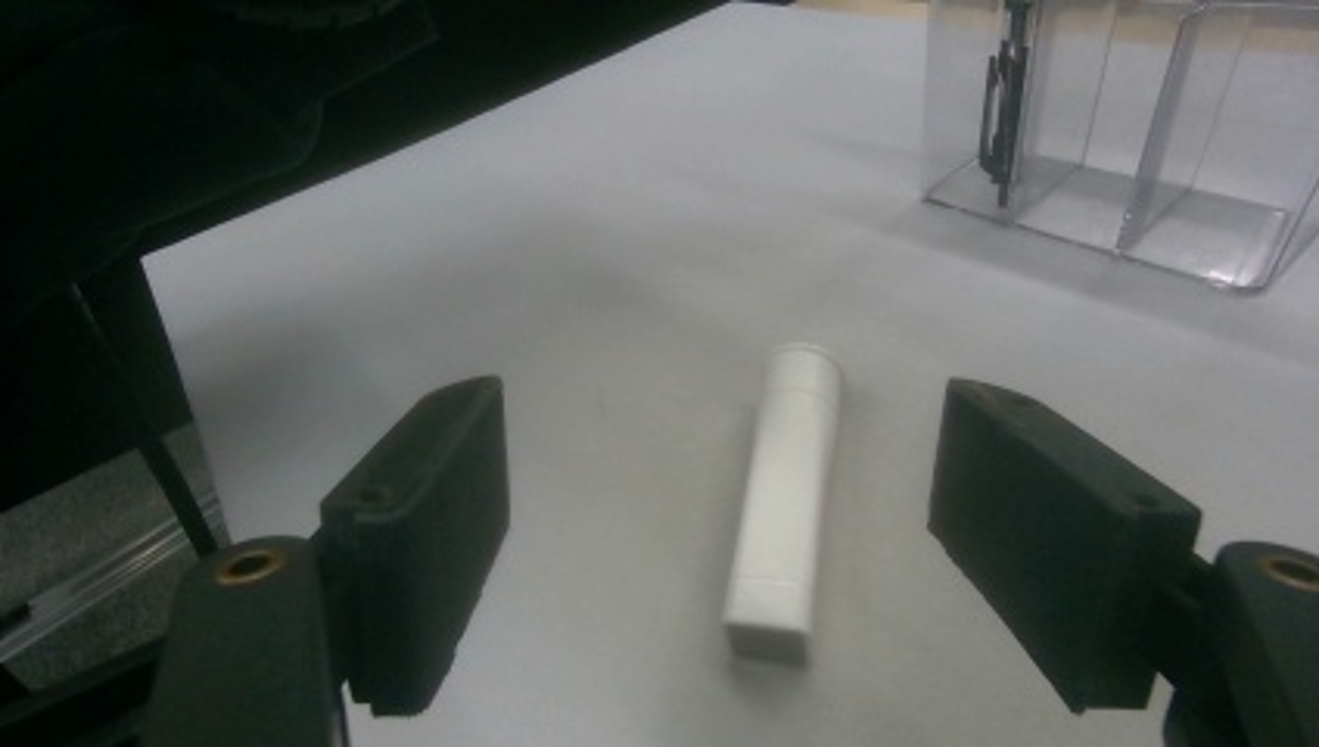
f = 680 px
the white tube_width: 1.8 cm.
